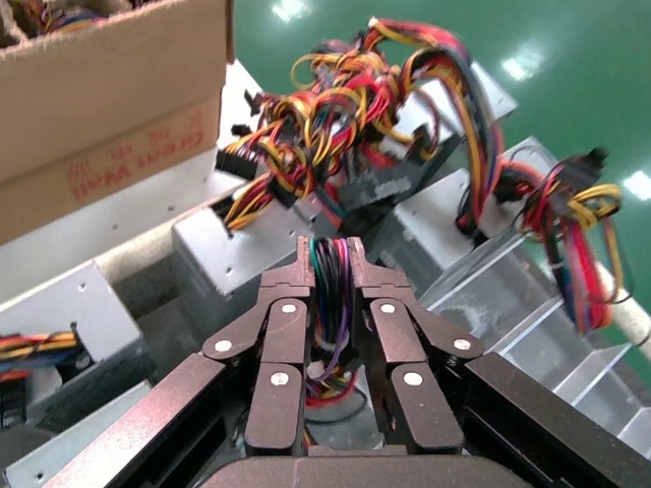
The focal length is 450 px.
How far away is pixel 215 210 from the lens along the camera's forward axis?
31.8 centimetres

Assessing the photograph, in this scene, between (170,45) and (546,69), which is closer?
(170,45)

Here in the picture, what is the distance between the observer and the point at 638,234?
5.291ft

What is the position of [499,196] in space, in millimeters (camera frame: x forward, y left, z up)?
(363, -138, 38)

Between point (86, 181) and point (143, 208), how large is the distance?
8.6 cm

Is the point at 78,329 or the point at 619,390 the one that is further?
the point at 619,390

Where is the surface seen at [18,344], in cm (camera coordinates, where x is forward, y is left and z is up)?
(22.6, 16.5, -5.4)

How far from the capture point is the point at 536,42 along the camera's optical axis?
194.6 cm

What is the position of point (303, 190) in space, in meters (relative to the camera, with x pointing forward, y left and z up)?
(0.287, 0.015, 0.034)

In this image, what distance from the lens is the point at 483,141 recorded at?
12.75 inches

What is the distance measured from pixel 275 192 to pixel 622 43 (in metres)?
2.407

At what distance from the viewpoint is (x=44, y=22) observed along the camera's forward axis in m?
0.397

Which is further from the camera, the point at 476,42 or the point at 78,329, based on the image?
the point at 476,42

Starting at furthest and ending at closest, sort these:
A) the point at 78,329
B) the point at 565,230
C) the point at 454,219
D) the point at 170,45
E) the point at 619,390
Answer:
the point at 619,390 > the point at 170,45 > the point at 454,219 > the point at 565,230 > the point at 78,329

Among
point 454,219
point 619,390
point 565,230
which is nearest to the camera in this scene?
point 565,230

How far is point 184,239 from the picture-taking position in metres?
0.303

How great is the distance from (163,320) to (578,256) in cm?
37.6

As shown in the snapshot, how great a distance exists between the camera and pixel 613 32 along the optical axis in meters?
2.097

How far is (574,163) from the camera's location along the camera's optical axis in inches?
12.06

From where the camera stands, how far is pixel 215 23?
1.518 ft

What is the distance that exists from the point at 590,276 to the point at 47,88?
0.474 meters

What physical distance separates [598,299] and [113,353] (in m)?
0.326

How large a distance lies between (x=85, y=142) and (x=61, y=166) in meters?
0.042
